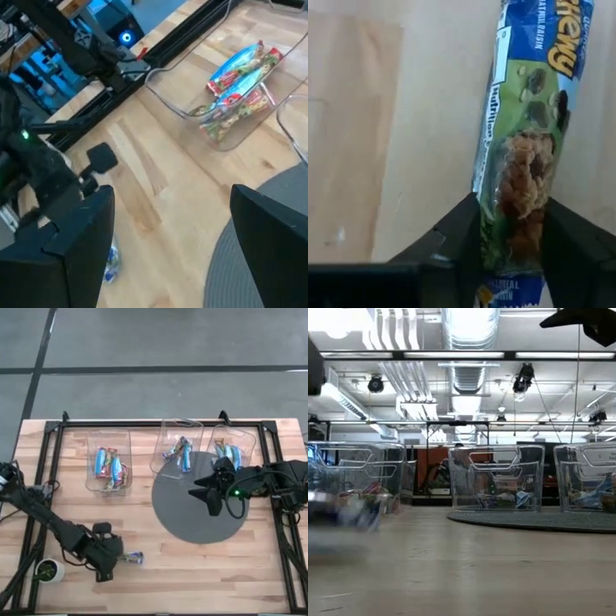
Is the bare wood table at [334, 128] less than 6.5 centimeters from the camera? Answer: Nope.
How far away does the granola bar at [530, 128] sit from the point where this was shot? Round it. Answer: Approx. 8 centimeters.
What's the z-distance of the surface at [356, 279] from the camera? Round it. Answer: Approx. 4 centimeters.
